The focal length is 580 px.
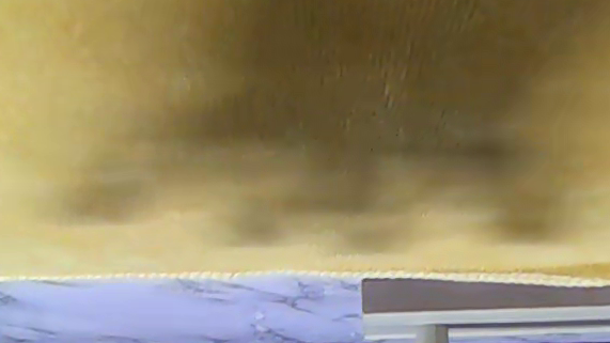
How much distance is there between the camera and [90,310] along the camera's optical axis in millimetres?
317

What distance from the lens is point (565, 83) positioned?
11.1cm

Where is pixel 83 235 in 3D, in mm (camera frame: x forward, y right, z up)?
(201, -72, -21)

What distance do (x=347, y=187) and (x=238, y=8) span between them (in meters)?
0.075

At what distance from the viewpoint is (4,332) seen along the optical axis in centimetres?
38.2

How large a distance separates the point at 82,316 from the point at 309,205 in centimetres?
20.9

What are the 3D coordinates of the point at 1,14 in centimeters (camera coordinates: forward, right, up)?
(9.8, -4.8, 2.5)

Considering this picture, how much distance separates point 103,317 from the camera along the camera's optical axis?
33.7cm

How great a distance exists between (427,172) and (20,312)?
0.263 meters

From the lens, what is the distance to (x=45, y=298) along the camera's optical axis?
0.290m

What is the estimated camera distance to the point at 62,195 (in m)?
0.168

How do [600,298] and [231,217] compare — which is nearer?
[231,217]

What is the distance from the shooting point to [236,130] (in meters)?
0.131

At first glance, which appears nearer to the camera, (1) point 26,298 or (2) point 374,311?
(2) point 374,311

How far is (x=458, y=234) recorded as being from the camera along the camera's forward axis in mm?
193

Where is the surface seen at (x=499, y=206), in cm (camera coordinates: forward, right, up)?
(17.1, 5.9, -1.1)

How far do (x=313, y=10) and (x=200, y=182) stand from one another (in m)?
0.076

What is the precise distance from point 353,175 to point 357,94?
0.040 metres

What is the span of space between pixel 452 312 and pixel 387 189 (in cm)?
11.4

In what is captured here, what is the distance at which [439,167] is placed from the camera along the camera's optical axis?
146mm

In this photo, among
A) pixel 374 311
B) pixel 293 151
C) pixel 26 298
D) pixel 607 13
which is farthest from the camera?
pixel 26 298

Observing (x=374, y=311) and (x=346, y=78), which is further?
(x=374, y=311)

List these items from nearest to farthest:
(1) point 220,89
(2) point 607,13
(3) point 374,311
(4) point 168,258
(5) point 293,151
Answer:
(2) point 607,13 → (1) point 220,89 → (5) point 293,151 → (4) point 168,258 → (3) point 374,311
